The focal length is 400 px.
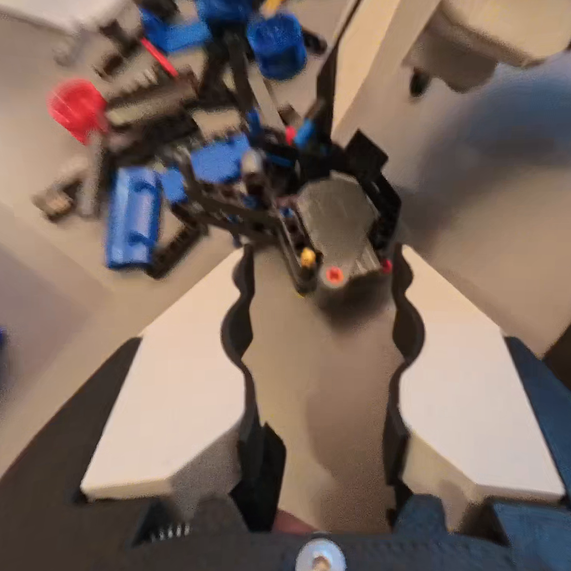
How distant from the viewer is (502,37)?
0.357 ft

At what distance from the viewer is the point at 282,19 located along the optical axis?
23.1 centimetres

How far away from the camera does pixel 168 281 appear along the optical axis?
8.42 inches

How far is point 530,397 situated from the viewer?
71 mm

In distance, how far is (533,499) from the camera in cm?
5.7

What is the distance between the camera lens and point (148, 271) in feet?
0.693

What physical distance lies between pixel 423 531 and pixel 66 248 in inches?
9.44

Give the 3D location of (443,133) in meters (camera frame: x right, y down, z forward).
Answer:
(0.084, -0.079, 0.200)

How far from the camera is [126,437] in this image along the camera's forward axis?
0.072m

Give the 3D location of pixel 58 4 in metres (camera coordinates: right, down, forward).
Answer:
(-0.164, -0.207, 0.314)

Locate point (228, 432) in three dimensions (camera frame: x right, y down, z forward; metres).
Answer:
(-0.010, 0.026, 0.071)

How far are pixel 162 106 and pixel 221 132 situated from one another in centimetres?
4.3

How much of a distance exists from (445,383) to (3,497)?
0.077 metres

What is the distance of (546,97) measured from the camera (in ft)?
0.631

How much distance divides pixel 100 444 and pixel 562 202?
20.1 centimetres

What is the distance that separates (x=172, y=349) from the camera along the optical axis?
0.091 meters
